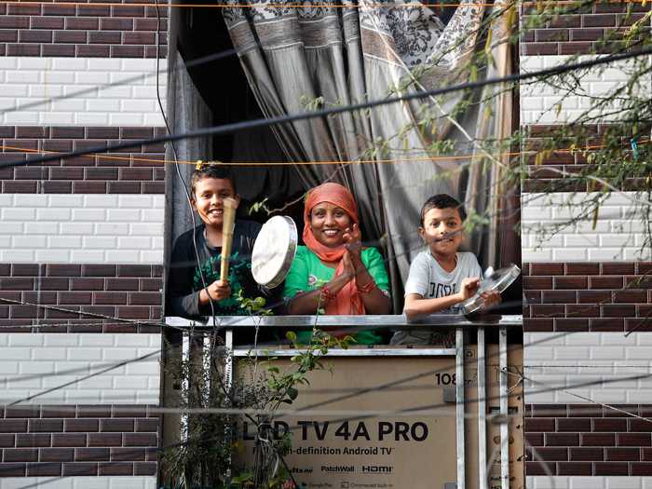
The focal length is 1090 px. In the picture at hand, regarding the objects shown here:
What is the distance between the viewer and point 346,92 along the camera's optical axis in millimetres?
8898

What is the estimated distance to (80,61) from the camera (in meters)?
8.52

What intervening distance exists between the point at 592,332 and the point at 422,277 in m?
1.33

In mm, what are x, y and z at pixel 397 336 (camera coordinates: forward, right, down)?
(8328, 546, 706)

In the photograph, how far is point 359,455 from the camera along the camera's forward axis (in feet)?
26.6

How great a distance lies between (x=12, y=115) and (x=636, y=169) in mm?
4799

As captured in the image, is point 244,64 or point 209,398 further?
point 244,64

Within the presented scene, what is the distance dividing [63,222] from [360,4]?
2978mm

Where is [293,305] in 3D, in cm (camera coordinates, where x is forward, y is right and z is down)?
(834, -25, 47)

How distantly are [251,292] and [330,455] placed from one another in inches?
54.8

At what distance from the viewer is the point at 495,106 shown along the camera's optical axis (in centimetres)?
870

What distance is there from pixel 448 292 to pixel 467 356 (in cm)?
51

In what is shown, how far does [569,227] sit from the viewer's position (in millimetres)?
8086

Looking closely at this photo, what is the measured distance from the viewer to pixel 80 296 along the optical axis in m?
8.24

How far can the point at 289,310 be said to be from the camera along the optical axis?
8.34 m

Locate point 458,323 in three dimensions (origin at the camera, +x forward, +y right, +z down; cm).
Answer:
(813, 99, 59)

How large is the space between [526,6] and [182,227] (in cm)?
321

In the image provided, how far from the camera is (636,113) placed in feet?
19.5

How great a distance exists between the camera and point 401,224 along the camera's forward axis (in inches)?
339
